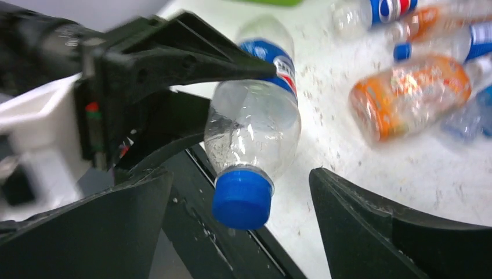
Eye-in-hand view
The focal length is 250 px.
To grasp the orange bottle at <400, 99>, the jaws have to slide right.
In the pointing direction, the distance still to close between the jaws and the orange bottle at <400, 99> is 20.3 centimeters.
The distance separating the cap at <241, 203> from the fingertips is 3.5 centimeters.
